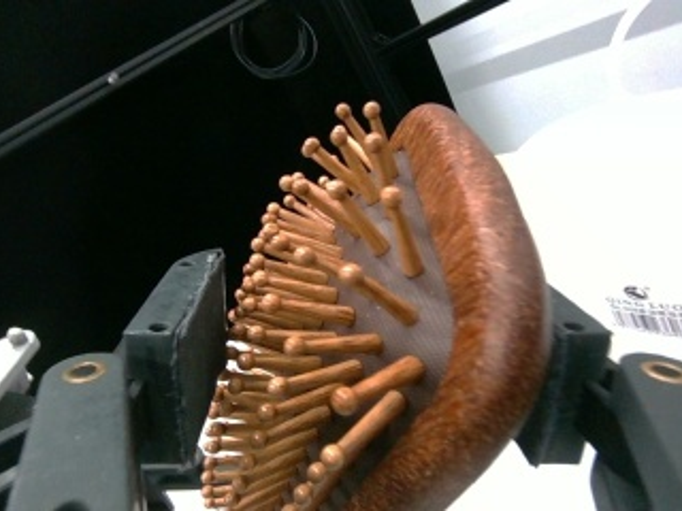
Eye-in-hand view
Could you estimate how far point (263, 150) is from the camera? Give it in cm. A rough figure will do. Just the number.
142
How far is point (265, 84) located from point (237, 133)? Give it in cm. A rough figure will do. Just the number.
18
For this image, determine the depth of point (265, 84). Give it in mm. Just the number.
1409
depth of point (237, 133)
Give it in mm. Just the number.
1371
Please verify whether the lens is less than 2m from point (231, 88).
yes
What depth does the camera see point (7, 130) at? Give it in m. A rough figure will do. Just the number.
0.98
